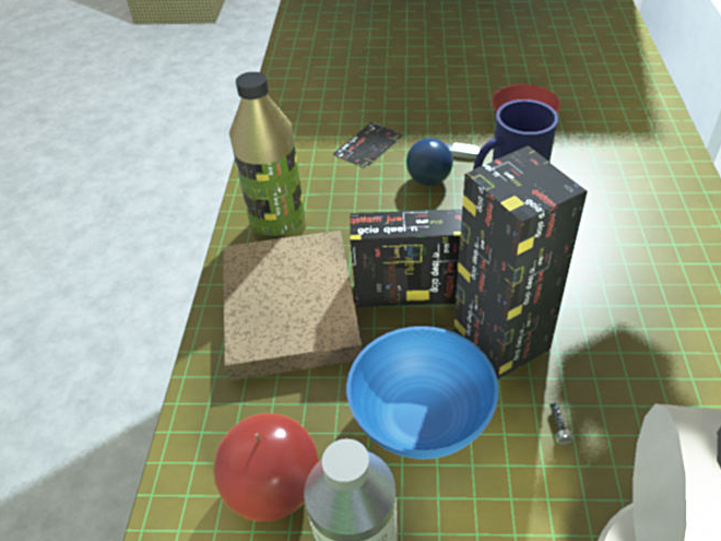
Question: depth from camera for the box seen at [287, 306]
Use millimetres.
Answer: 685 millimeters or so.

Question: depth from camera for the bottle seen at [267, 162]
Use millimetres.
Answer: 700 millimeters or so.

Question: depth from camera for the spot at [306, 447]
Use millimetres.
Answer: 535 millimeters or so.

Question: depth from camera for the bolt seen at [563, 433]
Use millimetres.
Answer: 581 millimeters or so.

